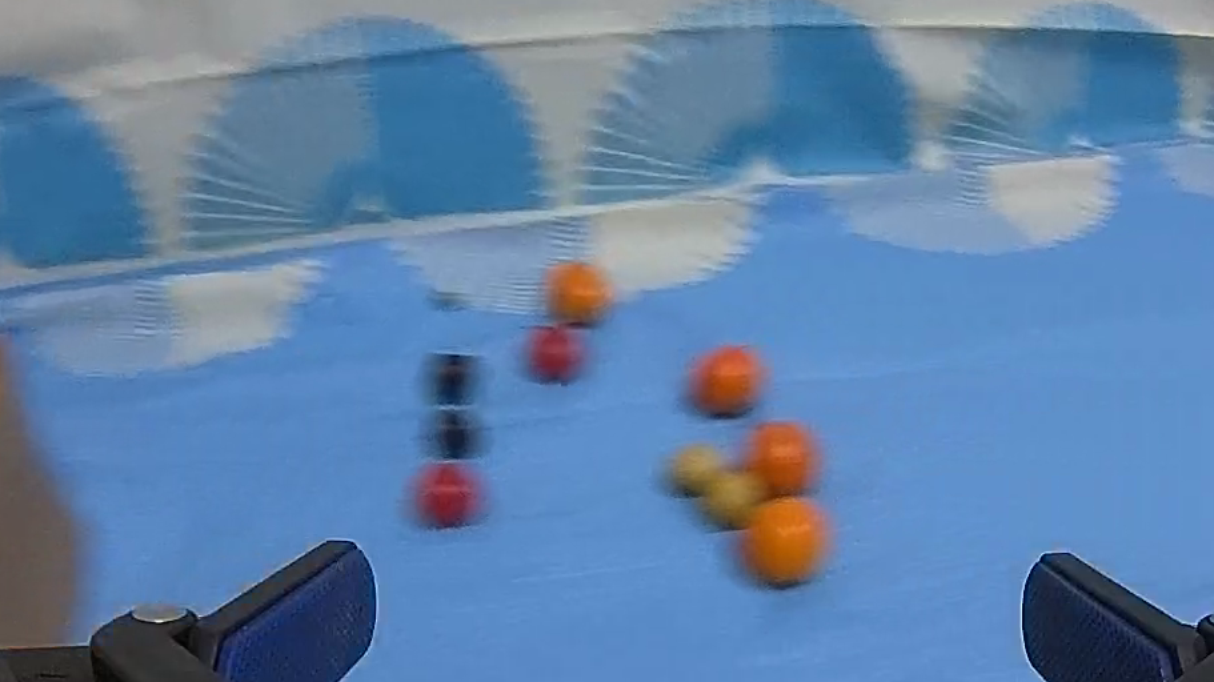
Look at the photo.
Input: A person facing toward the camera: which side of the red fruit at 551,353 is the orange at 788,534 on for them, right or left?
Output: left
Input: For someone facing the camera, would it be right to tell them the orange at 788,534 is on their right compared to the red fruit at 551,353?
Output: no
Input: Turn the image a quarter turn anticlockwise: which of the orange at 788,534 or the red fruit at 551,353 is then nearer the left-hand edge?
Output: the red fruit
